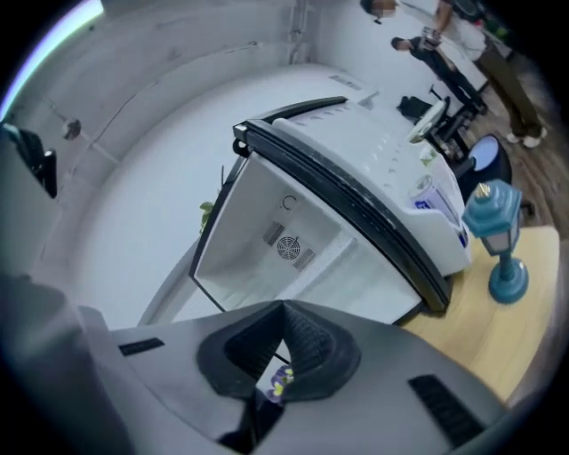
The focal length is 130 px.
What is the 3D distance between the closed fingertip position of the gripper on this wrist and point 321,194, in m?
0.130

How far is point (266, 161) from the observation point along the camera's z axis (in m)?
0.206

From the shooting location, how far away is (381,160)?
0.197 meters

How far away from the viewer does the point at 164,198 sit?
2.450 ft

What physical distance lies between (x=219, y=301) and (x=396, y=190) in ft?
1.563

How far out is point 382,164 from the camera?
0.629ft

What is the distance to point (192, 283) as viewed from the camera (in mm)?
780

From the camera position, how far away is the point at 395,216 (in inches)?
5.32

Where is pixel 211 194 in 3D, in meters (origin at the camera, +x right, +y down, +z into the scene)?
(-0.479, -0.245, 0.785)

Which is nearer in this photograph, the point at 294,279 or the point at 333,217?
the point at 333,217

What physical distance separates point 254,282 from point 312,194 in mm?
394

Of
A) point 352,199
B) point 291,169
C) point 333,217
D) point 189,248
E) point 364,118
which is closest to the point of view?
point 352,199

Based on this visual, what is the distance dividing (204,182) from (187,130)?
30.02 inches

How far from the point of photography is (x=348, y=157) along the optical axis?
0.179m

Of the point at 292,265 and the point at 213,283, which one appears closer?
the point at 213,283

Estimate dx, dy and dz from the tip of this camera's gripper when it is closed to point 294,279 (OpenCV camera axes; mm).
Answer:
(41, 120, 364)

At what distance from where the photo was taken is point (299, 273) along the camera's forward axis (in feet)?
1.514

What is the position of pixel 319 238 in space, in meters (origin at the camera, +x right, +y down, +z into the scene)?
(0.108, 0.021, 0.413)

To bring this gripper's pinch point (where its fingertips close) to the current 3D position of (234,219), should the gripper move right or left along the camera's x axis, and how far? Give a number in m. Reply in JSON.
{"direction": "left", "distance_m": 0.116}

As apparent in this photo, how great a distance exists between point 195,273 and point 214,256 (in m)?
0.079

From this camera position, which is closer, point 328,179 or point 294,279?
point 328,179

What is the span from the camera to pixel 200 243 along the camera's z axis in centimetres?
30.0

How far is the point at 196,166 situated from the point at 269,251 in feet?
2.944

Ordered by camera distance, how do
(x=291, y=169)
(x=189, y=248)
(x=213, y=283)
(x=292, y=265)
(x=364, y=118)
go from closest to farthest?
(x=291, y=169) → (x=364, y=118) → (x=213, y=283) → (x=292, y=265) → (x=189, y=248)

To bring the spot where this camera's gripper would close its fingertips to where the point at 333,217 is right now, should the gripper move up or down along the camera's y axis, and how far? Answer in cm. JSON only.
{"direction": "up", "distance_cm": 7.5}

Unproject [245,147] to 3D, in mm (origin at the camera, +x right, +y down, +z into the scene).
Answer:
(-68, -147, 204)

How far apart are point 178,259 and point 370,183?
92.7 cm
